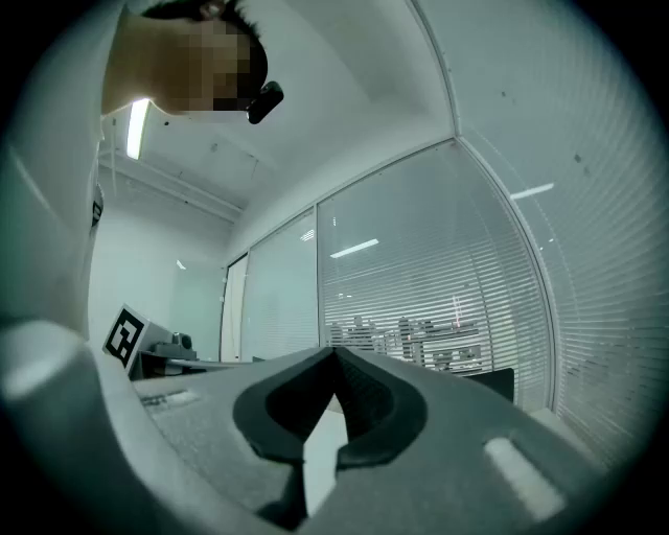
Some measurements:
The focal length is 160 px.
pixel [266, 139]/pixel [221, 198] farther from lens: pixel [221, 198]
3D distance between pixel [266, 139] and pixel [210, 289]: 2.41 metres
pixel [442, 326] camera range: 0.62 metres
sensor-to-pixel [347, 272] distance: 1.00 metres
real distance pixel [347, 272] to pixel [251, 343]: 1.26 metres
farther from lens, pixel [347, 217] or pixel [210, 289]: pixel [210, 289]
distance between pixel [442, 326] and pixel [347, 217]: 0.91 metres
